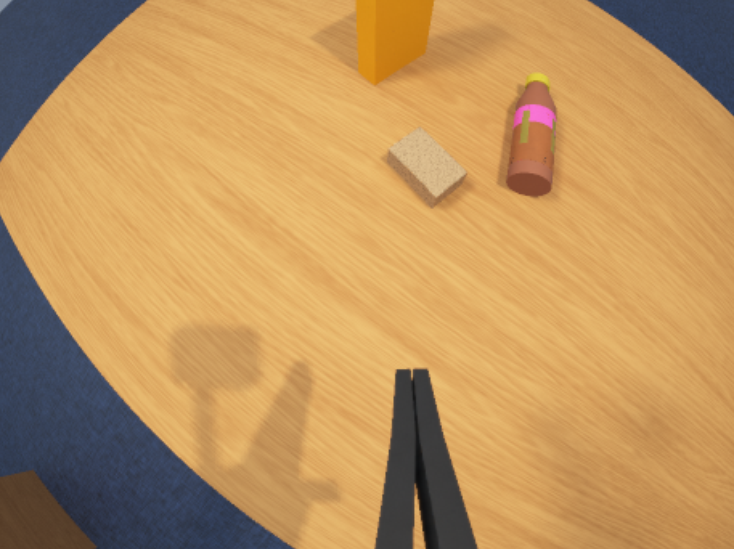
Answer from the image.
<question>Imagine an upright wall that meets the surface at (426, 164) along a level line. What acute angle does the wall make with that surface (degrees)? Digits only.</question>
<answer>90</answer>
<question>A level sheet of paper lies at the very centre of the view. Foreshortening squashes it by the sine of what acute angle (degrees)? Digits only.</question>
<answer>78</answer>
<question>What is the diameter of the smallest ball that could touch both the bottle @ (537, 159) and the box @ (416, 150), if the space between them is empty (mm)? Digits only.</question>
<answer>43</answer>
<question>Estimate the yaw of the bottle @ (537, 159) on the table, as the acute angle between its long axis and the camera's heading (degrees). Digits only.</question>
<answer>20</answer>
